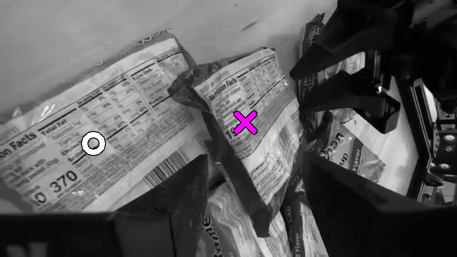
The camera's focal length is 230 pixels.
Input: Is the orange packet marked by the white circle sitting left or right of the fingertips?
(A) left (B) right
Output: A
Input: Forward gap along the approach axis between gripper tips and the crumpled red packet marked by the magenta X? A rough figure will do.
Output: 2 inches
